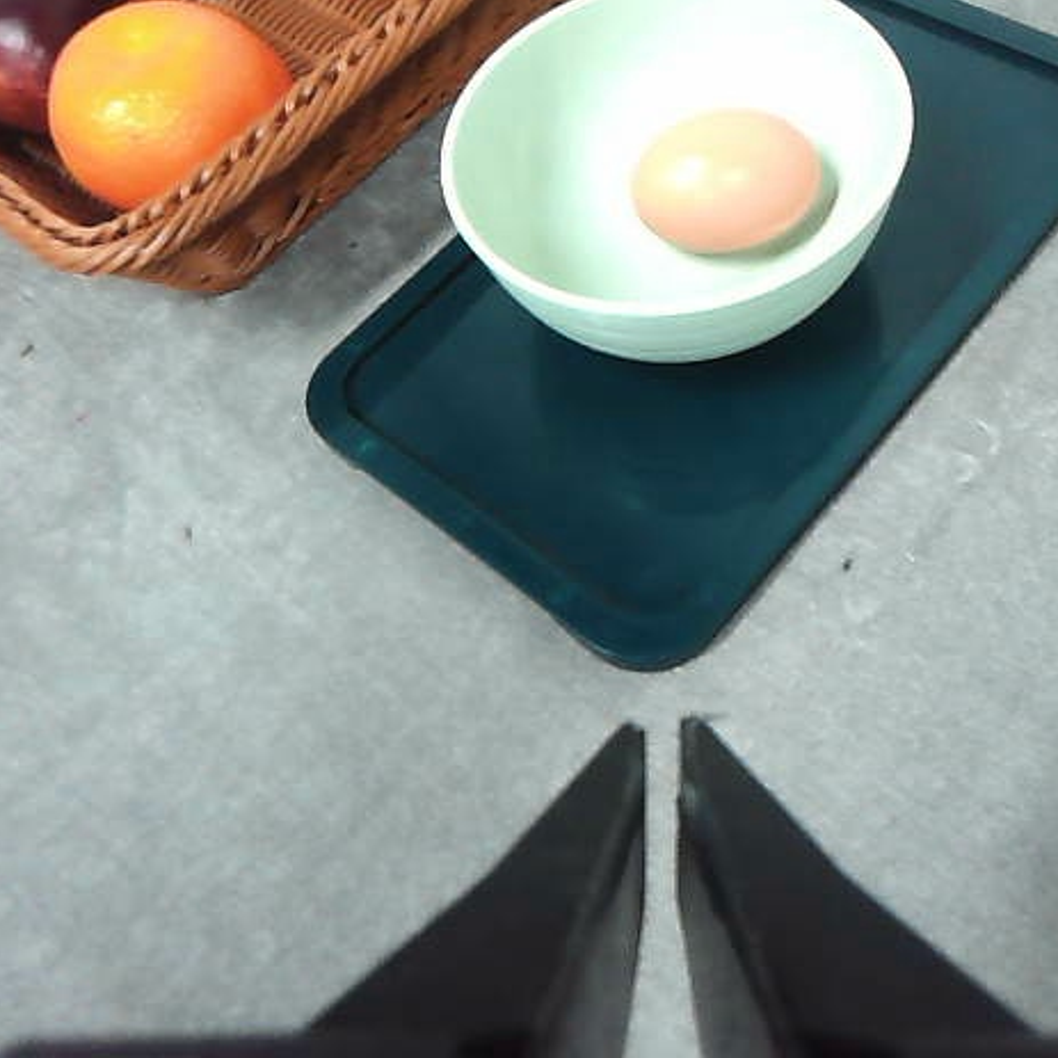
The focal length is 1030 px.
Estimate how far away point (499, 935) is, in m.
0.078
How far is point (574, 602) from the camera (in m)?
0.291
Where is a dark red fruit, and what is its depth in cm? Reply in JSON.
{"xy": [7, 19], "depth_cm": 36.6}
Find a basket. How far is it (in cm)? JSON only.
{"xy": [382, 39], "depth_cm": 33.2}
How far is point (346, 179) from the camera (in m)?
0.380
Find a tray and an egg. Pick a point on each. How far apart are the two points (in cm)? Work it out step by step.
Tray: pixel (631, 492), depth ≈ 31.0 cm
Egg: pixel (727, 179), depth ≈ 31.2 cm
Gap across the image ≈ 9.9 cm
Depth gap = 31.2 - 31.0 = 0.2 cm
Distance = √(gap across the image² + depth gap²) = √(9.9² + 0.2²) = 9.9 cm
